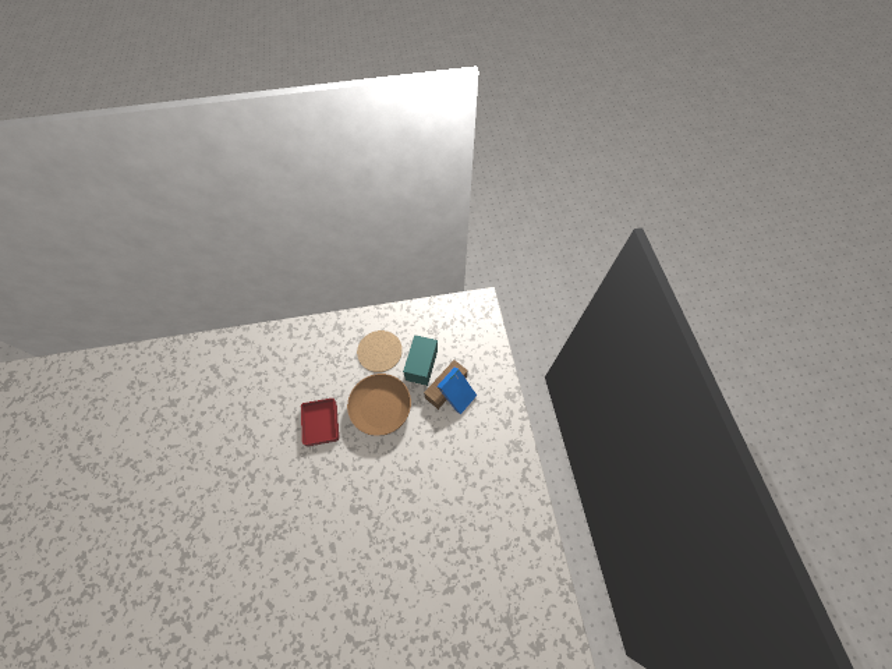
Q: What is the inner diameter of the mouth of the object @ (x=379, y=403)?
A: 12.6 cm.
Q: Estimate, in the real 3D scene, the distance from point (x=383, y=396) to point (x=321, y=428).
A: 14.4 cm.
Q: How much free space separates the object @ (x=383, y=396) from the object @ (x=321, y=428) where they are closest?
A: 3.0 cm.
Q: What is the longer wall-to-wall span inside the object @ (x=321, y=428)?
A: 8.4 cm.
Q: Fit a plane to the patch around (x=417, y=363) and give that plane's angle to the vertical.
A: 90°.
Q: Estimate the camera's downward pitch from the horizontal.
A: 64°.
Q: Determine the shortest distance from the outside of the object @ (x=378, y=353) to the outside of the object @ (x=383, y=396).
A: 2.7 cm.
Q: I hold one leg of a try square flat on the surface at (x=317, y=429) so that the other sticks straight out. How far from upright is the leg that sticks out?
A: 0°.
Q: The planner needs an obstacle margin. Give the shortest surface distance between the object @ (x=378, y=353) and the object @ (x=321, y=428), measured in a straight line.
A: 9.4 cm.
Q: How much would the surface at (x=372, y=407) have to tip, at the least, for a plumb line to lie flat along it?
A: 90°.
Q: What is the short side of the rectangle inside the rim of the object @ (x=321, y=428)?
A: 6.6 cm.
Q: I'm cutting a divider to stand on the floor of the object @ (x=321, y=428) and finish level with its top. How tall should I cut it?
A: 1.8 cm.
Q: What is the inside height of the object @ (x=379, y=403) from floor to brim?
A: 2.9 cm.
